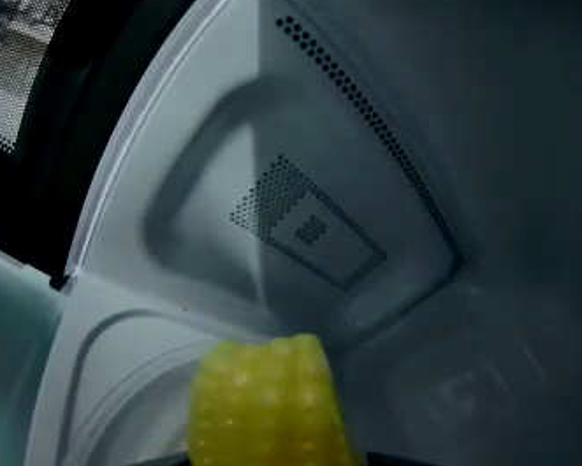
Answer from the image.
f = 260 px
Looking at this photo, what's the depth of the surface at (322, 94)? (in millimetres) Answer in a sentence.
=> The surface at (322, 94) lies at roughly 127 millimetres from the camera.
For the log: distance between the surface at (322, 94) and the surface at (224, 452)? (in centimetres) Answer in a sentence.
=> Measured in 3D, the distance from the surface at (322, 94) to the surface at (224, 452) is 14.9 centimetres.
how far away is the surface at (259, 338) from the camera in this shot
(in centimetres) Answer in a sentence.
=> The surface at (259, 338) lies at roughly 20.8 centimetres from the camera.
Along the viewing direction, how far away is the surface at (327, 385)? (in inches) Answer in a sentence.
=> From the viewpoint of this photo, the surface at (327, 385) is 2.6 inches away.
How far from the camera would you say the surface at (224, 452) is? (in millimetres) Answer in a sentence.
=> Relative to the camera, the surface at (224, 452) sits at a depth of 56 millimetres.
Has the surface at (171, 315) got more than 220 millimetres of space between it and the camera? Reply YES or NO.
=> NO.
